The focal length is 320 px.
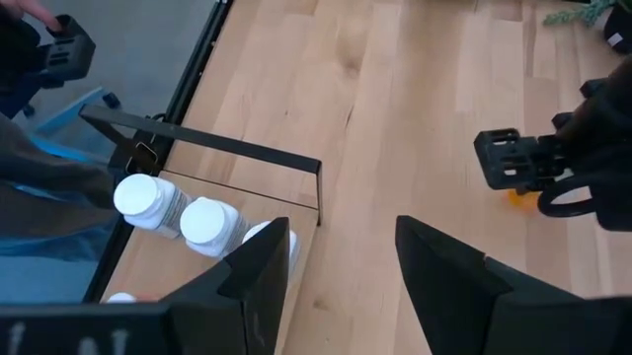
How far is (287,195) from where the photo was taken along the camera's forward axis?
0.418 m

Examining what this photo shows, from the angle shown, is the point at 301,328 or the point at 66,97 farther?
the point at 66,97

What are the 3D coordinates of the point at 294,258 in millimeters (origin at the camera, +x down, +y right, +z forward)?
(83, -21, 324)

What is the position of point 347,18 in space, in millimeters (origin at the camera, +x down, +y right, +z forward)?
(-260, 52, 525)

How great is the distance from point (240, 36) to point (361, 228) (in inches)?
14.26

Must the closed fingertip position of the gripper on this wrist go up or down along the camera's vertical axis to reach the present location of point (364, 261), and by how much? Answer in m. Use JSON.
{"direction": "down", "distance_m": 0.084}

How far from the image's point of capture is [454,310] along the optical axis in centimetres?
7.1

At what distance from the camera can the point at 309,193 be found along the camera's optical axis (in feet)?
1.370

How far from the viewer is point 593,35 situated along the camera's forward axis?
49.5 centimetres

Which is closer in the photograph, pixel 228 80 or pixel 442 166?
pixel 442 166

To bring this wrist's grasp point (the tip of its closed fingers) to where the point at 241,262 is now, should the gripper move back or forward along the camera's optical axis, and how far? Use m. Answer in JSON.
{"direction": "back", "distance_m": 0.038}

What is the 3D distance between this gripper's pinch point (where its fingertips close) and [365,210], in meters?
0.304

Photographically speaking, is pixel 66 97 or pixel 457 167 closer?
pixel 457 167

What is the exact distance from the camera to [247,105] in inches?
18.54

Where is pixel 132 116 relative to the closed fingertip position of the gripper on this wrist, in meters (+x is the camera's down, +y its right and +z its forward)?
(-0.066, -0.156, 0.146)

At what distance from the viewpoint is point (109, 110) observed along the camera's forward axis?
25.7cm

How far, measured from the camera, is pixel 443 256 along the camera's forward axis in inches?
2.93

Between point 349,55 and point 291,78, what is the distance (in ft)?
0.317

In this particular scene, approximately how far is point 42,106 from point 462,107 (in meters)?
1.781

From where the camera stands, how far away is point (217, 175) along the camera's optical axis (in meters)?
0.431

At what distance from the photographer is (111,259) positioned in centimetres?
37.3

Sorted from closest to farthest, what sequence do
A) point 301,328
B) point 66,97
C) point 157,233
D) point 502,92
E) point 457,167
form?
1. point 157,233
2. point 301,328
3. point 457,167
4. point 502,92
5. point 66,97

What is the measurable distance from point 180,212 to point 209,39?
12.56 inches

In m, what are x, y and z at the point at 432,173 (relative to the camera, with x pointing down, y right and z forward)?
(-0.005, 0.153, 0.422)

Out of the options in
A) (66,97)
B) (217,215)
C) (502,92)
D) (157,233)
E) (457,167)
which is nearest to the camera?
(217,215)

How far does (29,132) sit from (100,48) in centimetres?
54.9

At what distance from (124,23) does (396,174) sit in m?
1.812
